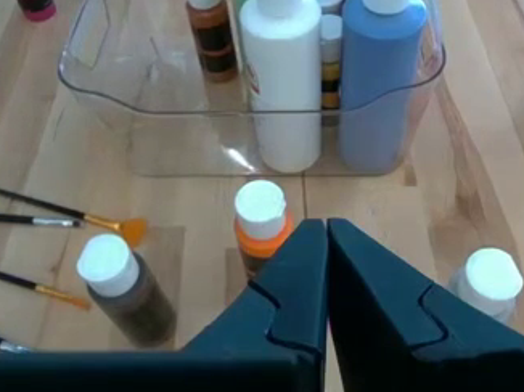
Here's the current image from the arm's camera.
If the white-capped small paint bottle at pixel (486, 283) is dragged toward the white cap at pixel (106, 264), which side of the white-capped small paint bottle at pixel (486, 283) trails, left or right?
Right.
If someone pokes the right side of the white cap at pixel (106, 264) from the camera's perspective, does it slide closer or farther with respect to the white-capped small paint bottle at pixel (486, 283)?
Farther.
